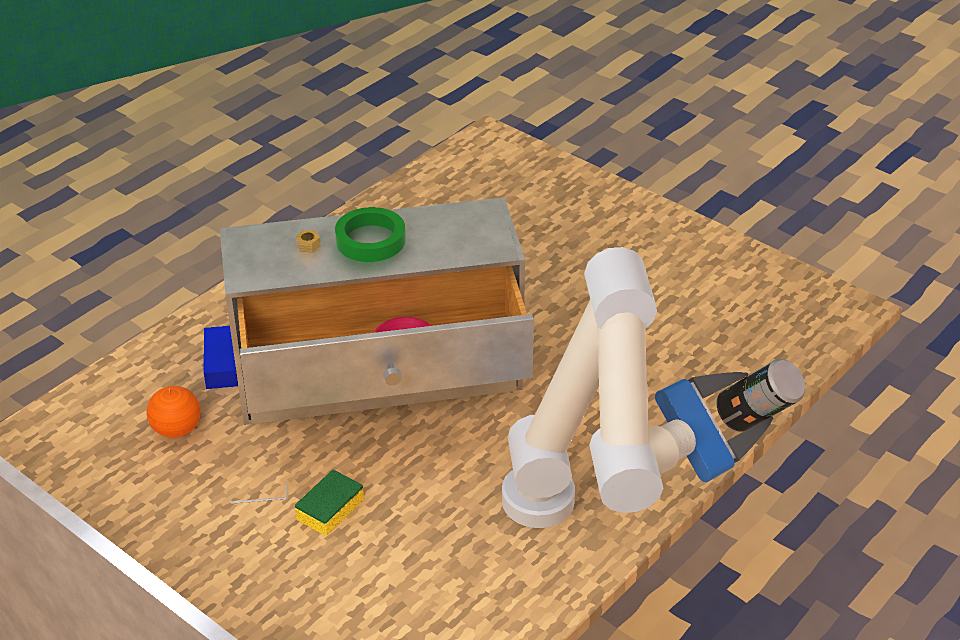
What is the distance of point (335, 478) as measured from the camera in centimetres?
223.5

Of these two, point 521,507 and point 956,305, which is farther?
point 956,305

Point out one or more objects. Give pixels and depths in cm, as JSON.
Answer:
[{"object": "nut", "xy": [308, 241], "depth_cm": 226.7}]

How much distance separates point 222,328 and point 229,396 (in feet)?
0.436

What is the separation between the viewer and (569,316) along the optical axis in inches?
101.05

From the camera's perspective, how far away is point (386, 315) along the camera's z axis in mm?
2330

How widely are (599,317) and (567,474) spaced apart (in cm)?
28.8

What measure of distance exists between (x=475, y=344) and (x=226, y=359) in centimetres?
47.2

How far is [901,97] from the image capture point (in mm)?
4504

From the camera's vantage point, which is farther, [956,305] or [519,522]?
[956,305]

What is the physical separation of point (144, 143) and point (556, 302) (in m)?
2.098

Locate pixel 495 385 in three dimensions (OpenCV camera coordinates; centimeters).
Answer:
(2.4, 10.3, 239.5)

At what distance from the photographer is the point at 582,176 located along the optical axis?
2.881 metres

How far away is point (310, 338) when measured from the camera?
7.591 feet

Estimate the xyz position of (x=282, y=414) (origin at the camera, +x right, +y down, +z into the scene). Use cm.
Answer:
(-30.5, 14.6, 235.3)

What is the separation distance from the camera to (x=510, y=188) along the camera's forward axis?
9.357 ft

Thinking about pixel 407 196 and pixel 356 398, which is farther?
pixel 407 196

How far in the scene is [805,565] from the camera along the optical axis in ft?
10.262
